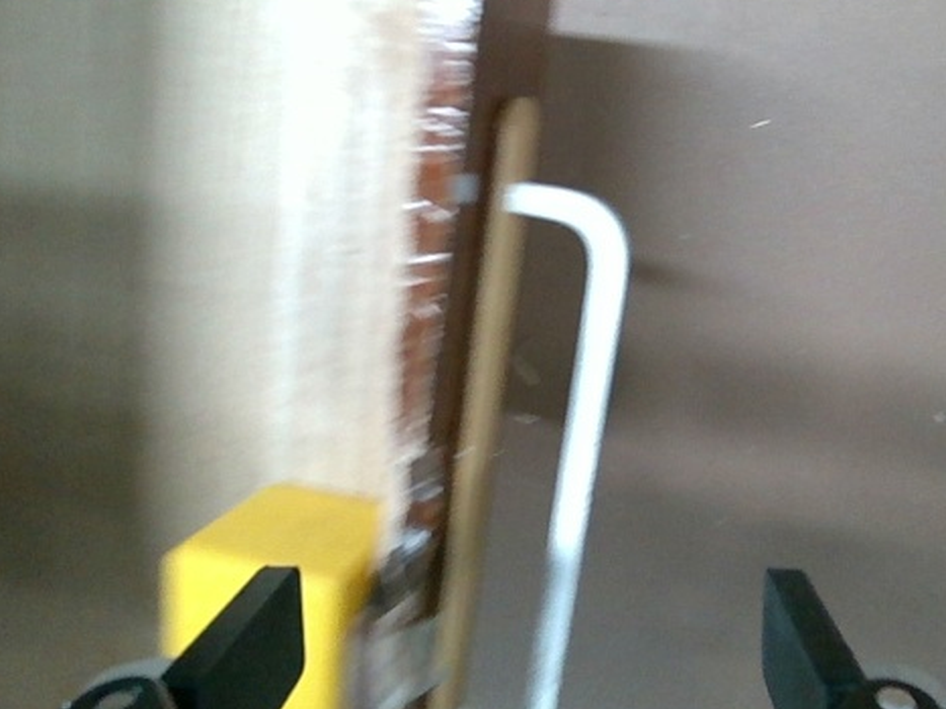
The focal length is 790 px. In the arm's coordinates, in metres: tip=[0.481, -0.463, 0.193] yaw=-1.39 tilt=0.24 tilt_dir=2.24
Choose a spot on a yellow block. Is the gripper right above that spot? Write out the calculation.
Yellow block: pixel (319, 531)
Going straight down, the gripper lands at: (646, 358)
Offset right in the picture ≈ -0.078 m
Offset up in the picture ≈ -0.016 m
Picture right, in the arm's axes = (cos(yaw), sin(yaw)) = (cos(-1.39), sin(-1.39)) = (0.180, -0.984)
Picture up, in the arm's axes = (-sin(yaw), cos(yaw)) = (0.984, 0.180)
Move = offset right × picture right + offset up × picture up = -0.078 × (0.180, -0.984) + (-0.016) × (0.984, 0.180) = (-0.030, 0.074) m
Target = tip + move = (0.481, -0.463) + (-0.030, 0.074) = (0.451, -0.389) m
Distance to move = √((-0.030)² + 0.074²) = 0.080 m
Lined up (within 0.02 m)? 0.080 ≥ 0.02, so no
